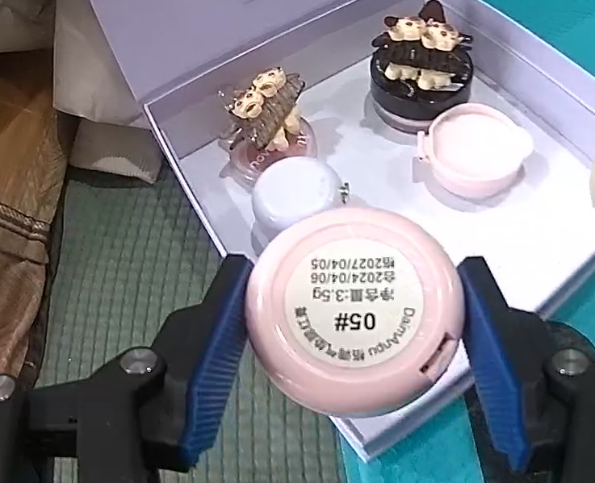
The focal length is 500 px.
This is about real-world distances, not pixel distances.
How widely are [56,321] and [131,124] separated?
0.136m

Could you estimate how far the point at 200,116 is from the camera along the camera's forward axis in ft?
1.000

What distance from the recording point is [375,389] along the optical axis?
9.9 centimetres

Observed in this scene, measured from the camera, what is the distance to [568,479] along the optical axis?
0.174ft

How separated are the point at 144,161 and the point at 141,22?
0.312 ft

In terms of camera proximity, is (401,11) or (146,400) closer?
(146,400)

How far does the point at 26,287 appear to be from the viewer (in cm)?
27.8

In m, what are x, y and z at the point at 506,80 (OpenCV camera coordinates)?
(0.142, -0.106, 0.302)

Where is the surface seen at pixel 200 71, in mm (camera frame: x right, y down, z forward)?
(-60, -99, 280)

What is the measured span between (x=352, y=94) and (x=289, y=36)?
62 millimetres

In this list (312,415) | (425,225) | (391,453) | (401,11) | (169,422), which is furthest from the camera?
(401,11)

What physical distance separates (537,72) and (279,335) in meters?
0.258

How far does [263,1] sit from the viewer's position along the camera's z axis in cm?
27.5

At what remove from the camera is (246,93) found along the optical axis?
0.275 metres

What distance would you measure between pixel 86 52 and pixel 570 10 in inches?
15.06

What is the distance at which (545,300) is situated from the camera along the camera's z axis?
0.187m

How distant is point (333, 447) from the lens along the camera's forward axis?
23.3cm

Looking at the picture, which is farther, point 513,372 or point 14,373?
point 14,373

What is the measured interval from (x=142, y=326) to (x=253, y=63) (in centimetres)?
17.3

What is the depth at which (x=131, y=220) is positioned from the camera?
0.311 meters

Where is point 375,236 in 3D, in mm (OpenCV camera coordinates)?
(17, -1, 111)

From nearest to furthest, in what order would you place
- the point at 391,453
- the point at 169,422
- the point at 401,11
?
the point at 169,422, the point at 391,453, the point at 401,11
